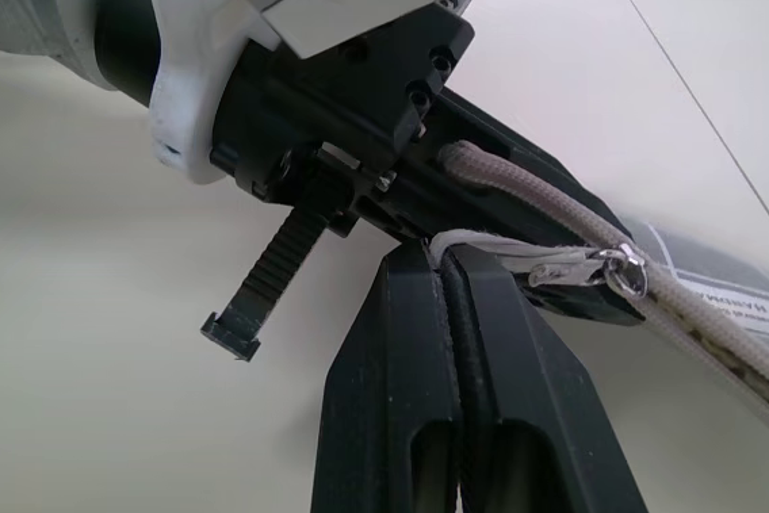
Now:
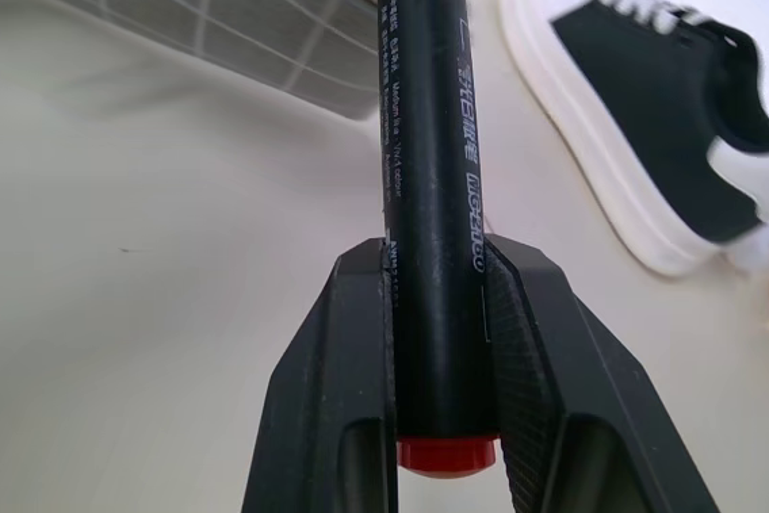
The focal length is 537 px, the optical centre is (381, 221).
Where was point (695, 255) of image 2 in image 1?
out of view
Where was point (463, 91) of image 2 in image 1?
moved
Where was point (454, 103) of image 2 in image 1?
moved
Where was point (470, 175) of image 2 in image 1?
moved
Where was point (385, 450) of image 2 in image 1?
on the gripper
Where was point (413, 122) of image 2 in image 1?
moved
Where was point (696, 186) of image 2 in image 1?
out of view
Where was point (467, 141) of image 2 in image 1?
moved
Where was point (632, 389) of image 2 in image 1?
on the gripper
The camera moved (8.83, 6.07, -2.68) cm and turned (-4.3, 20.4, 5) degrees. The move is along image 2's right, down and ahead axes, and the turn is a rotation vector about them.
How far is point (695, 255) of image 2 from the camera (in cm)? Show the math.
Match in image 1: out of view, so can't triangulate
Estimated depth ≈ 35.4 cm
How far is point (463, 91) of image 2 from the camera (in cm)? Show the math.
Match in image 1: it moved, so can't triangulate
Estimated depth ≈ 9.9 cm
